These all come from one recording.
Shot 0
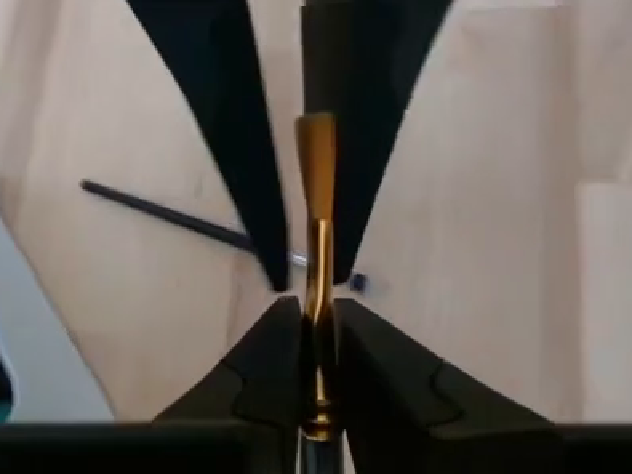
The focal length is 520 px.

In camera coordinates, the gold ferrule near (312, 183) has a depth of 3.6 inches.
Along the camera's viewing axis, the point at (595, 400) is 7.8 inches out.
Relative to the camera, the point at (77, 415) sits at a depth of 7.4 inches.
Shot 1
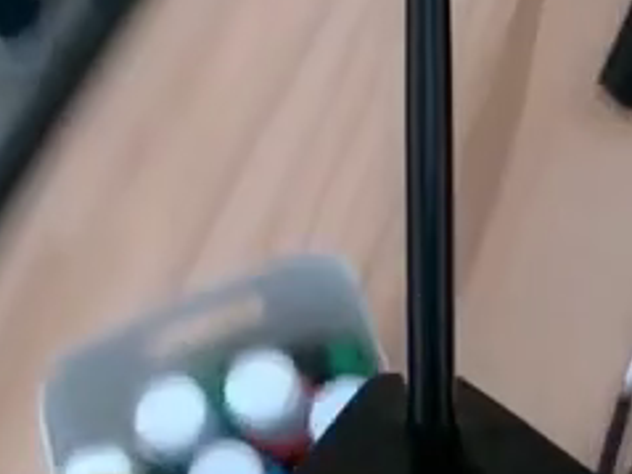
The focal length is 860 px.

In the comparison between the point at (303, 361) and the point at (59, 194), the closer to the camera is the point at (303, 361).
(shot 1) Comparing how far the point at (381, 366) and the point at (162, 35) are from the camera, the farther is the point at (162, 35).
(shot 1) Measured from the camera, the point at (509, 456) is 3.1 inches away.
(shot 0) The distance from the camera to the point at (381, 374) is 2.8 inches.
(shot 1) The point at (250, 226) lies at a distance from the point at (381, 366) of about 5.8 inches.
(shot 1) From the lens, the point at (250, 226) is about 18.6 inches away.
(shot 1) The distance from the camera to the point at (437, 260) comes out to 3.9 inches.
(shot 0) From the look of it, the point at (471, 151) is 8.8 inches from the camera.
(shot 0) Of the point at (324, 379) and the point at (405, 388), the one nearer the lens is the point at (405, 388).
